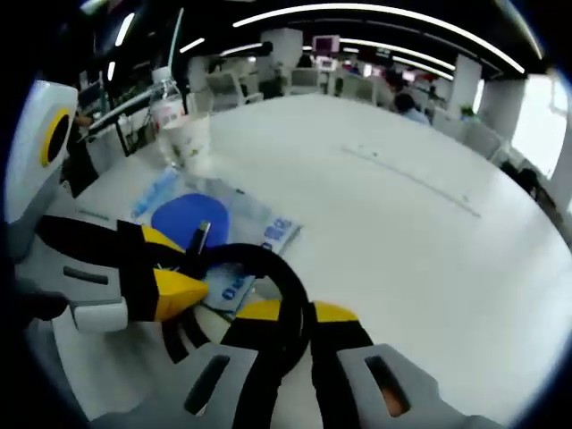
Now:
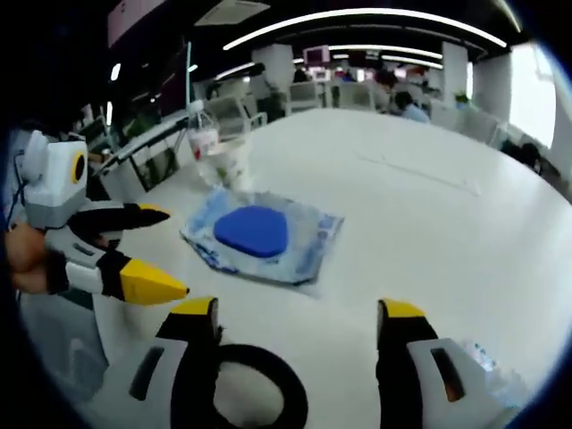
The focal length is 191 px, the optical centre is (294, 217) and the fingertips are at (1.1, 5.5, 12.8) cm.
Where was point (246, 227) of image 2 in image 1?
[182, 219]
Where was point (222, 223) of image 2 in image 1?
[162, 211]
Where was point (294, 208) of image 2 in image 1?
[243, 203]
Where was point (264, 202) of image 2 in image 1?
[213, 191]
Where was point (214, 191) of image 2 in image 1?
[165, 171]
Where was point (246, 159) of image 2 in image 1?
[205, 137]
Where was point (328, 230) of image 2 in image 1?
[275, 240]
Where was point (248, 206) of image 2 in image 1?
[194, 194]
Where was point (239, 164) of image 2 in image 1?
[194, 141]
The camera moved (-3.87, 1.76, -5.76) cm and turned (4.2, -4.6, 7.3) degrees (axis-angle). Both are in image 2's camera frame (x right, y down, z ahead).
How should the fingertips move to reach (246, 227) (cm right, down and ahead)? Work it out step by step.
Match in image 1: (182, 219)
Lens distortion: too large to triangulate
Depth by eye ~ 24.0 cm
Right of the camera ~ -6.3 cm
Down from the camera ~ 1.3 cm
Offset = (right, down, depth) - fingertips = (-6.3, 1.3, 24.0) - (1.1, 5.5, 12.8) = (-7.4, -4.2, 11.2) cm
Between the fingers? no
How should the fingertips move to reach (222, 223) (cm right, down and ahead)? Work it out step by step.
Match in image 1: (162, 211)
Lens distortion: too large to triangulate
Depth by eye ~ 25.3 cm
Right of the camera ~ -10.0 cm
Down from the camera ~ 0.9 cm
Offset = (right, down, depth) - fingertips = (-10.0, 0.9, 25.3) - (1.1, 5.5, 12.8) = (-11.1, -4.6, 12.5) cm
Between the fingers? no
